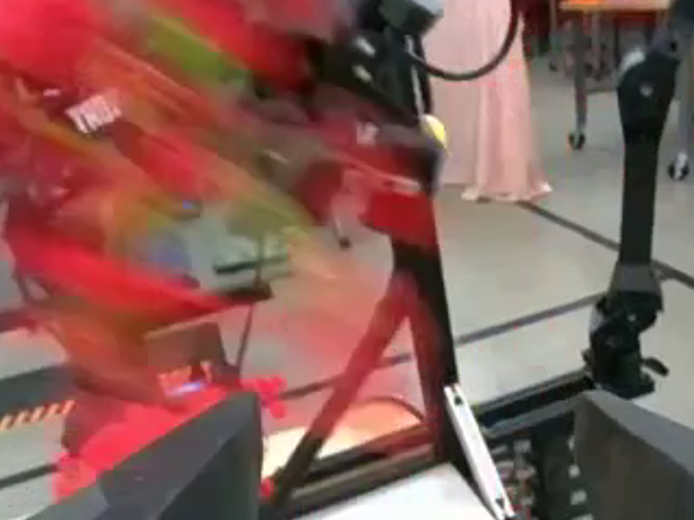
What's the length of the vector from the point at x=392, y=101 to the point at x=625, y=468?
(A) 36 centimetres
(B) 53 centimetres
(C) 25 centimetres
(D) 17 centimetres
A
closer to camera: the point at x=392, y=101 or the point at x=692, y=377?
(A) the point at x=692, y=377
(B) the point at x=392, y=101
B
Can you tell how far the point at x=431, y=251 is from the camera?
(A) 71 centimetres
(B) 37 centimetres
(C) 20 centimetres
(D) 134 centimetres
A
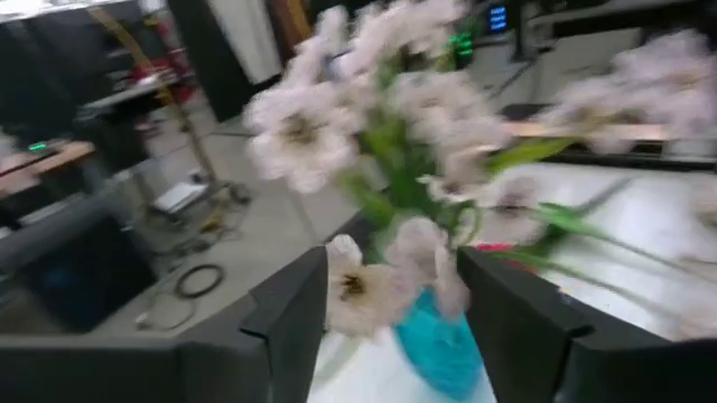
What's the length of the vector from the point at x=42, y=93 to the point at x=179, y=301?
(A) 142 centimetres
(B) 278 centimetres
A
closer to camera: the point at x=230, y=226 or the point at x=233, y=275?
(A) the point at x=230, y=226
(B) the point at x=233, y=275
B
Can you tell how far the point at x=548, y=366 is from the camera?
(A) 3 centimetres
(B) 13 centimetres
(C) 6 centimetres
C
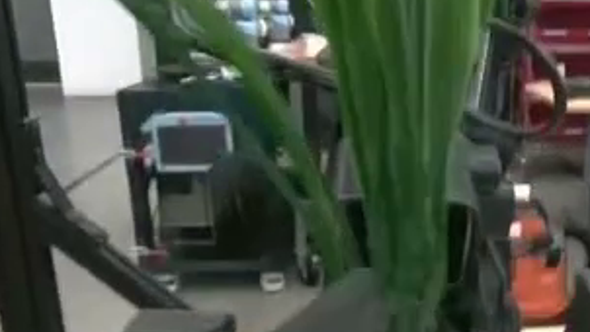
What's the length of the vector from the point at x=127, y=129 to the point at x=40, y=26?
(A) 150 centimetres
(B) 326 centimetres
B
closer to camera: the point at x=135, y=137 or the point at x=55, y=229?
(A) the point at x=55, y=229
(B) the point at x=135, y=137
A
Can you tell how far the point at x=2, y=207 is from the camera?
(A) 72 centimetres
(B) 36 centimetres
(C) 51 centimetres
C
